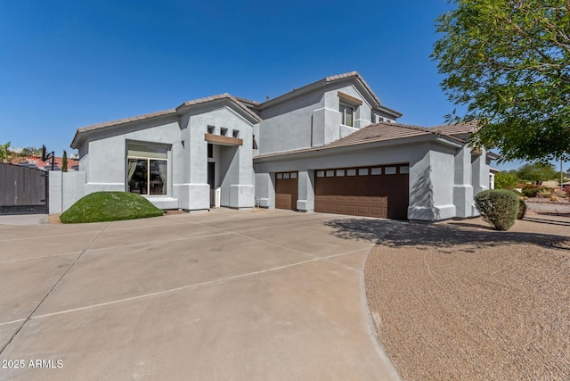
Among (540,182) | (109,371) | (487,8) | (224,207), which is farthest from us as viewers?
(540,182)

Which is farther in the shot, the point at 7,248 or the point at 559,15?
the point at 7,248

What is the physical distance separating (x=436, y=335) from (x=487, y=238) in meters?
5.70

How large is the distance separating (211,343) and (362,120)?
60.9 ft

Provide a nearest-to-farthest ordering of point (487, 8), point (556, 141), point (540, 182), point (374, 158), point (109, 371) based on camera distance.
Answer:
point (109, 371) < point (487, 8) < point (556, 141) < point (374, 158) < point (540, 182)

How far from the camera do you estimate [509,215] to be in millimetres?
9562

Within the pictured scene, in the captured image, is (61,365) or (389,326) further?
(389,326)

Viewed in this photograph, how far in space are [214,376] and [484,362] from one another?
8.29 ft

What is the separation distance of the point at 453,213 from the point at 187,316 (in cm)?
1304

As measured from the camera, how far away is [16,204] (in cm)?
1343

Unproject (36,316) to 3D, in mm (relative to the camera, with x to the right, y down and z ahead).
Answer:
(-3126, 1583, 3352)

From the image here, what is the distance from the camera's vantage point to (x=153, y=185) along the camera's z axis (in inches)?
596

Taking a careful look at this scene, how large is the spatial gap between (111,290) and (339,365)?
12.0 ft

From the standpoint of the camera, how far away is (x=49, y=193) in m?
12.6

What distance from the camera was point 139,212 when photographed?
39.9 feet

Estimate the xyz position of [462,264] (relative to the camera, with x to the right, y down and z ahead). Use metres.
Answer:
(3.45, 1.43, 5.16)

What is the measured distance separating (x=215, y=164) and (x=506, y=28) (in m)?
16.3

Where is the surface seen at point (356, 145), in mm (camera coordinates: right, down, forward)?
(3534, -2195, 13109)

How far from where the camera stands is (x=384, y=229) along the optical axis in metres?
9.69

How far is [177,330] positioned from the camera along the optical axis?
3.08m

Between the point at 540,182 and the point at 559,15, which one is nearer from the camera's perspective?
the point at 559,15

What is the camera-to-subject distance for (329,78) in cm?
1627

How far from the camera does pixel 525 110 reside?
559cm
